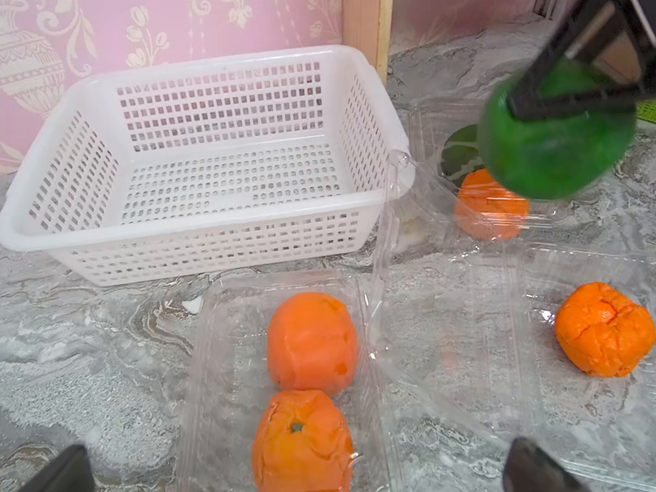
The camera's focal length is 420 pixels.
the open container at x=198, y=437 distance (gripper tips) ... 263 mm
